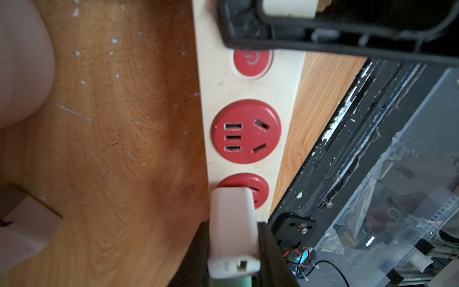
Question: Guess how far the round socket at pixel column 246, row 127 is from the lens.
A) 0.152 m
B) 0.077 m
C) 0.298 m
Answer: B)

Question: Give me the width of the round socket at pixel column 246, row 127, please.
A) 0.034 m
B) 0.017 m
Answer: A)

